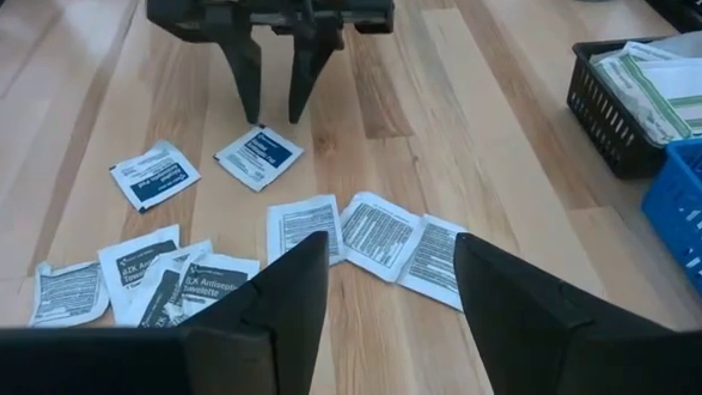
How far left or right should I steer the arm to line up with the blue-marked packet seen at <261, 155>?
left 84 mm
My fingers vs the blue bin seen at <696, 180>: how far apart, left to right?
right 189 mm
tcp to the blue bin along the approach axis, how far
~115 mm
